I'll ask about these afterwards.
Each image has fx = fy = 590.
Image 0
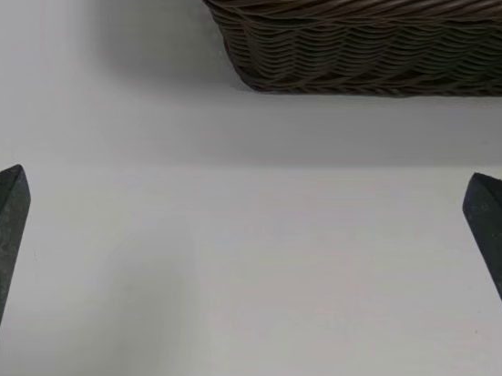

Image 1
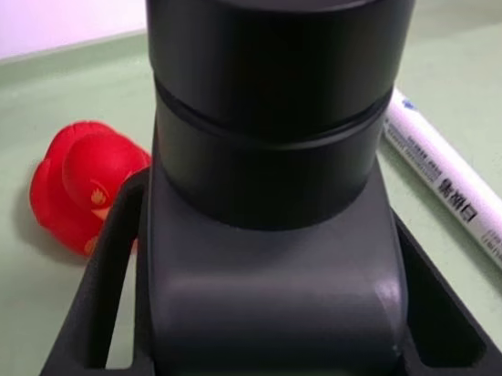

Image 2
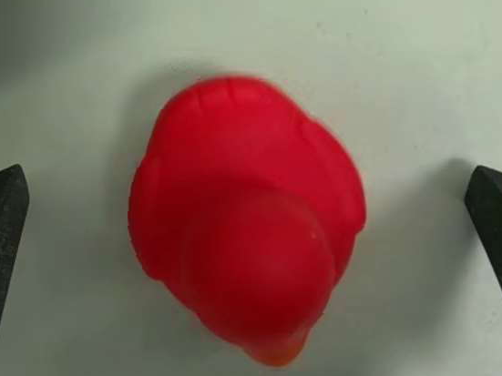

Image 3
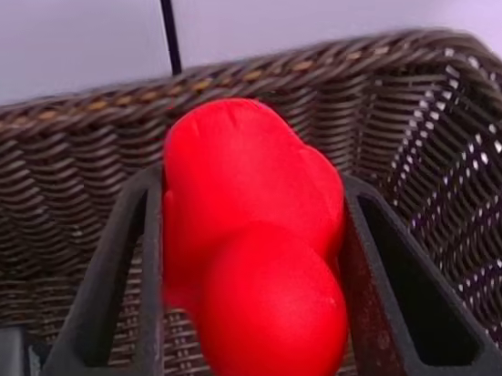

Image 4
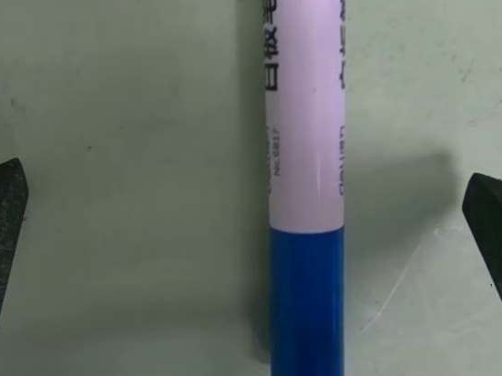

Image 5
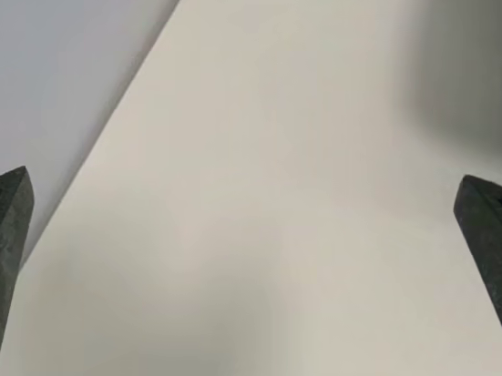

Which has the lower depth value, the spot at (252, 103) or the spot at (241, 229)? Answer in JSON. {"answer": "spot at (241, 229)"}
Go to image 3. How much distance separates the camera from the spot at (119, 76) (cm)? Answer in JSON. {"answer_cm": 23.4}
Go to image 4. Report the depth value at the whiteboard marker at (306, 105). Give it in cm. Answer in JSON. {"answer_cm": 11.1}
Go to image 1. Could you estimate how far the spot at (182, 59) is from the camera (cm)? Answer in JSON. {"answer_cm": 6.6}
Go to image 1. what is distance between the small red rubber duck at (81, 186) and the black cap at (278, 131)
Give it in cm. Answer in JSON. {"answer_cm": 12.2}
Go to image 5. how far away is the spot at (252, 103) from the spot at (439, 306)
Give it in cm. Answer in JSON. {"answer_cm": 17.2}
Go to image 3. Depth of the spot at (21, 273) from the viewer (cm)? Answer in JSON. {"answer_cm": 29.1}
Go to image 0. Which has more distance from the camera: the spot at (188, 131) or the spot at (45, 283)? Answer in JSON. {"answer": "spot at (188, 131)"}
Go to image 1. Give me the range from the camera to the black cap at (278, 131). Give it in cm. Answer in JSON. {"answer_cm": 6.8}
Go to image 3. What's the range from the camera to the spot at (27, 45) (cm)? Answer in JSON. {"answer_cm": 20.8}
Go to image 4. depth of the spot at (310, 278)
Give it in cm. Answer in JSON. {"answer_cm": 11.9}
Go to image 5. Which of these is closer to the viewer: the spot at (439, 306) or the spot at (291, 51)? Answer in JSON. {"answer": "spot at (439, 306)"}
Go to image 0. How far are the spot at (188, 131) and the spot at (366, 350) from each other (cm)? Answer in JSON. {"answer_cm": 14.4}
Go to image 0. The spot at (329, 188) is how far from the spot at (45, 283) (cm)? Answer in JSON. {"answer_cm": 14.8}
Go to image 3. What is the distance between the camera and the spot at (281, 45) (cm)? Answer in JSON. {"answer_cm": 24.2}
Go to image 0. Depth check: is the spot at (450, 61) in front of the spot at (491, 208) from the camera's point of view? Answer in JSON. {"answer": false}
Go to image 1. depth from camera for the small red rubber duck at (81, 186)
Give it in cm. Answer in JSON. {"answer_cm": 17.6}
